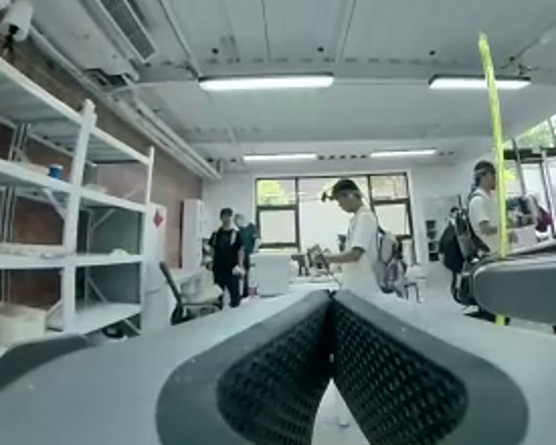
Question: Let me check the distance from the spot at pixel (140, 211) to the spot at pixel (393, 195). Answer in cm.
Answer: 434.8

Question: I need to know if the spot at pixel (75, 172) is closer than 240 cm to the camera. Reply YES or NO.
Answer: YES

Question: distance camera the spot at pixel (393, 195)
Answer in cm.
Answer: 548.4

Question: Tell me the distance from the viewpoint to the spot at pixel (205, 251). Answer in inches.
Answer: 242.9

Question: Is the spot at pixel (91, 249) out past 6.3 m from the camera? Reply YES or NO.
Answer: NO

